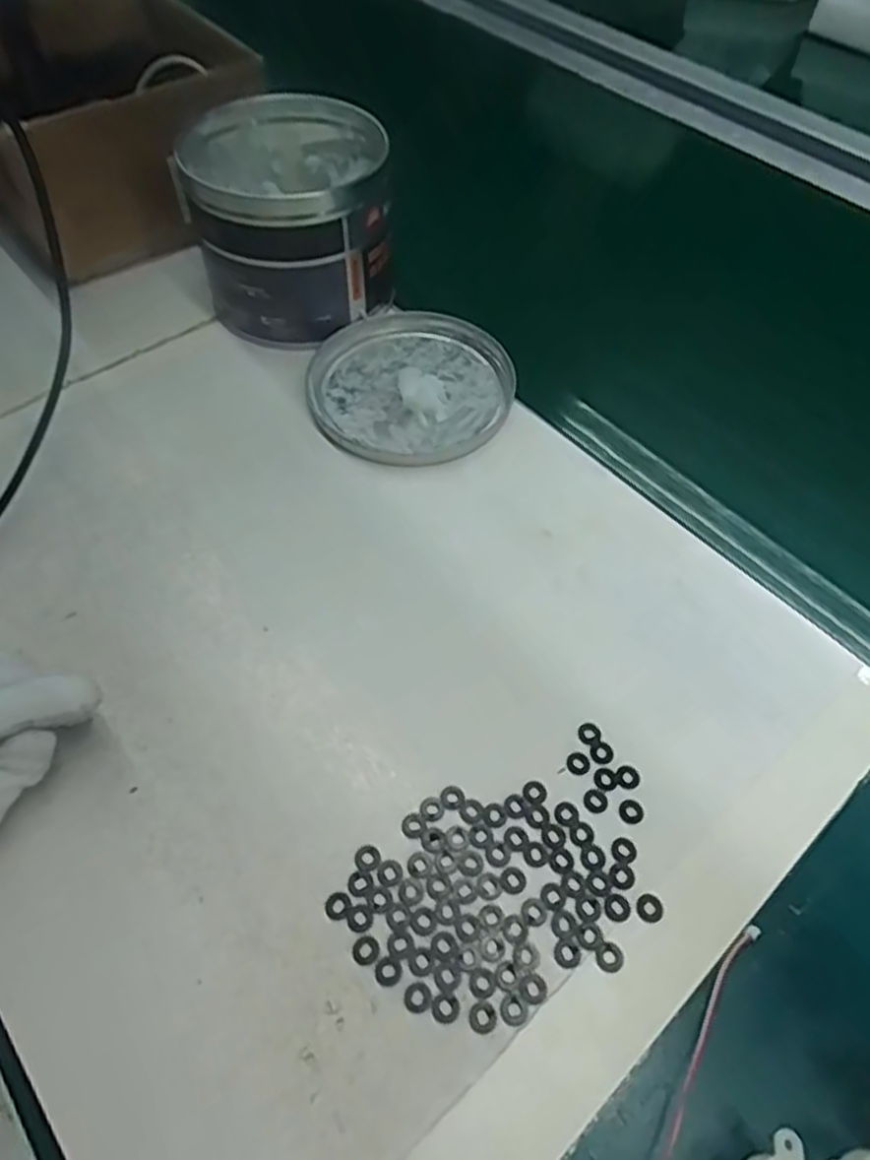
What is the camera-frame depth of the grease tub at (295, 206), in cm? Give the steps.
Opposite edges: (285, 93), (285, 347)
Real span across the view ≈ 17.3 cm
Apparent span = 347 - 93 = 254 px
Focal length ≈ 700 px
Depth = focal length · real span / apparent span = 700 · 17.3 / 254 = 47.7 cm
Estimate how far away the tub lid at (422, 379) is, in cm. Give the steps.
Opposite edges: (304, 385), (516, 385)
Real span across the view ≈ 13.8 cm
Apparent span = 516 - 304 = 212 px
Depth = focal length · real span / apparent span = 700 · 13.8 / 212 = 45.6 cm
